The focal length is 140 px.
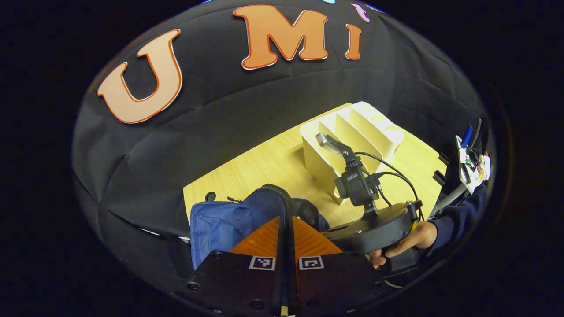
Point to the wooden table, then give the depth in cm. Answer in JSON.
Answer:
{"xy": [264, 167], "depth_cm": 58.5}

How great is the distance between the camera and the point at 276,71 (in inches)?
15.25

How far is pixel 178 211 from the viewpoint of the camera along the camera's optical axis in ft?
1.788

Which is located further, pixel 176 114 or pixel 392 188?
pixel 392 188

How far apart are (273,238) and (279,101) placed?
54.1 centimetres

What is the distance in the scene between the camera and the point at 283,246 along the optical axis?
8.6 centimetres

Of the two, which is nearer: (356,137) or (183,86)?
(183,86)

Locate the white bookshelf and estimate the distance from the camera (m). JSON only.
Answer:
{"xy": [352, 132], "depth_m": 0.423}

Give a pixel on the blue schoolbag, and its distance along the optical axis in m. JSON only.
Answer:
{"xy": [220, 224], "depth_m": 0.338}

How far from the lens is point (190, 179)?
22.10 inches

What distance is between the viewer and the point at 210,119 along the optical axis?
16.51 inches

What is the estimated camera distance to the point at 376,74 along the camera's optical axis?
50.4 cm

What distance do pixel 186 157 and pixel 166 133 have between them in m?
0.153

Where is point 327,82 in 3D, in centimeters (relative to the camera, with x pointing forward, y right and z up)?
(55.2, 22.3, 42.9)

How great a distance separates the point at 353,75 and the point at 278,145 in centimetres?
57.1

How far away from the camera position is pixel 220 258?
6.0cm

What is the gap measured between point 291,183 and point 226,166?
32.0 centimetres

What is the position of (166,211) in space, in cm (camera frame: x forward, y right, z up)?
(47.9, -56.3, -28.2)

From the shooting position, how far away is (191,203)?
513 millimetres

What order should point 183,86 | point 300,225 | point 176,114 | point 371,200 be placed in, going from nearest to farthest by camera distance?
point 300,225, point 371,200, point 183,86, point 176,114
